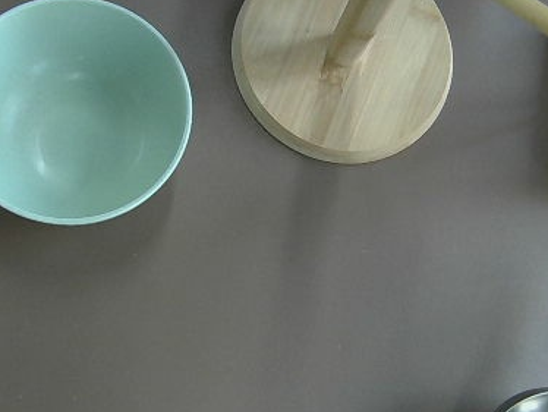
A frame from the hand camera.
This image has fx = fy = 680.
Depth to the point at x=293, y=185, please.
446 mm.

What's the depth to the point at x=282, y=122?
443 mm.

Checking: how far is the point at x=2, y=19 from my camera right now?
381 mm.

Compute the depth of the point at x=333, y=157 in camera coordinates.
450 mm.

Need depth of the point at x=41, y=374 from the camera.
391 mm.

